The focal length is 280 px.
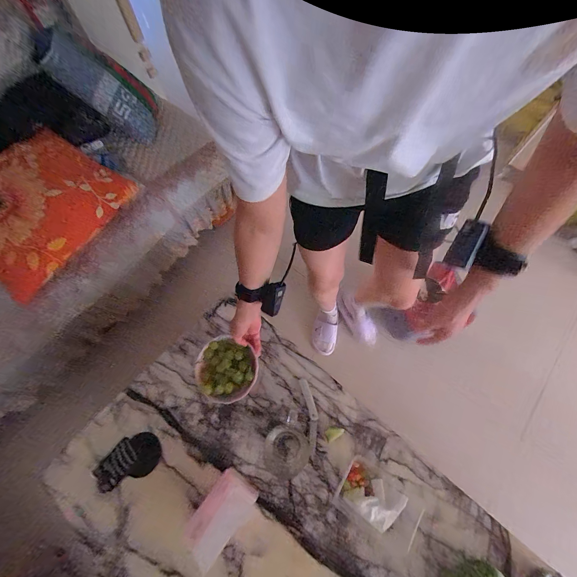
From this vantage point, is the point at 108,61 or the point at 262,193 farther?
the point at 108,61

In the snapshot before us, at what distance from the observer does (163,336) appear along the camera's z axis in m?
1.410

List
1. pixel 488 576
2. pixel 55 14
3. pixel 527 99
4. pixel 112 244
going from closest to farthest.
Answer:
pixel 527 99, pixel 488 576, pixel 112 244, pixel 55 14

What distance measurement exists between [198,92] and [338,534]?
83.5 cm

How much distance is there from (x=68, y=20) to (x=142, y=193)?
83.4 cm

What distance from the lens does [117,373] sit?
4.244 feet

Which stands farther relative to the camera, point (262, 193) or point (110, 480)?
point (110, 480)

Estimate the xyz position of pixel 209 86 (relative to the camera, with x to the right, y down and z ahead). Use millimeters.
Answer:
(-65, -166, 227)

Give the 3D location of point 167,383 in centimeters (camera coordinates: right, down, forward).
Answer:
(-33.2, 25.8, 75.3)

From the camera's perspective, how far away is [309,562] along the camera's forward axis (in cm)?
61.0

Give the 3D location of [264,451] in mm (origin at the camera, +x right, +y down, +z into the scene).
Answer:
(-57, 395, 666)

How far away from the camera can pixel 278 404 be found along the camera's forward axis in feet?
2.346

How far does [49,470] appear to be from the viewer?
708 mm

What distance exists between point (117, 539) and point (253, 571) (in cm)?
31.8

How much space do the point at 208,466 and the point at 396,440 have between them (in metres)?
0.462

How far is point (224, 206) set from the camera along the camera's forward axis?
1.372m

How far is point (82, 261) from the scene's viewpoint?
96.1 centimetres

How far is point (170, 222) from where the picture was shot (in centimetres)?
118.7

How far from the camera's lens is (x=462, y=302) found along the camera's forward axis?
43.0 cm

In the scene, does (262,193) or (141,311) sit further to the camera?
(141,311)

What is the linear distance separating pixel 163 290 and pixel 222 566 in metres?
1.027

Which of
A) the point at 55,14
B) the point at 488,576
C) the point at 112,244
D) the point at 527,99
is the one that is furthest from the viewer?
the point at 55,14

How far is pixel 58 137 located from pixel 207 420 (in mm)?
1263
